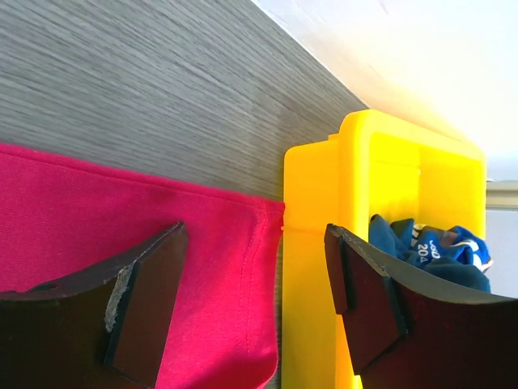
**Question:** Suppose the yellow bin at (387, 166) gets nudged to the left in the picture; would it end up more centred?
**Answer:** Yes

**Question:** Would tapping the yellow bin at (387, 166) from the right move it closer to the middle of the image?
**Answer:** Yes

